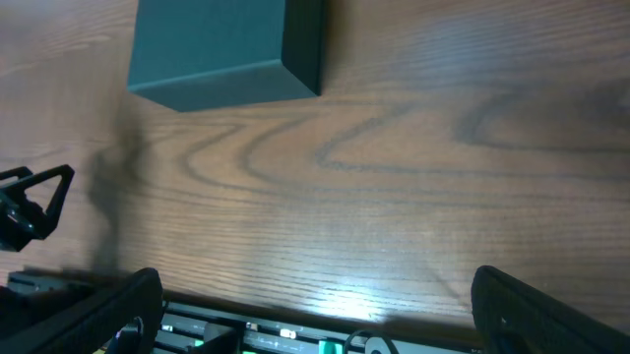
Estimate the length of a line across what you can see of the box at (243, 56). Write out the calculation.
True size ≈ 20.8 cm
Endpoints: (132, 56), (320, 56)
Size in pixels = 320 − 132 = 188 px
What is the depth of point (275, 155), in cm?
35.3
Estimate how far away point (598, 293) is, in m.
0.223
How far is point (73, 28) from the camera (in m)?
0.575
